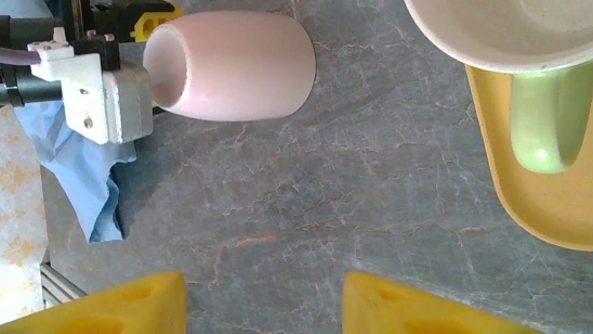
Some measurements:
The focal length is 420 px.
Vertical direction in the photo, the yellow tray located at (x=561, y=208) to the mug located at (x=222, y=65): up.
Left/right direction to push the mug to the yellow tray located at (x=561, y=208): right.
